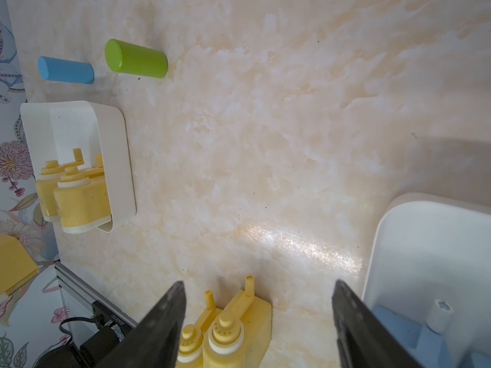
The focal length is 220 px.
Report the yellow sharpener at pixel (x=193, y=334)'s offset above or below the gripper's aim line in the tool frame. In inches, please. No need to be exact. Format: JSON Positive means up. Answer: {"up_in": -7}
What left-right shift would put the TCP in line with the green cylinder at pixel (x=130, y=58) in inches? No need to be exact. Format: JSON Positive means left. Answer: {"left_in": 5}
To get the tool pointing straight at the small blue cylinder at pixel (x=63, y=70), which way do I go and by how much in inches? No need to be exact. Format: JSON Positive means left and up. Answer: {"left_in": 11, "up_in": 3}
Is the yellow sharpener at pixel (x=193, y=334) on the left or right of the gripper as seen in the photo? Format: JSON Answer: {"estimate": "left"}
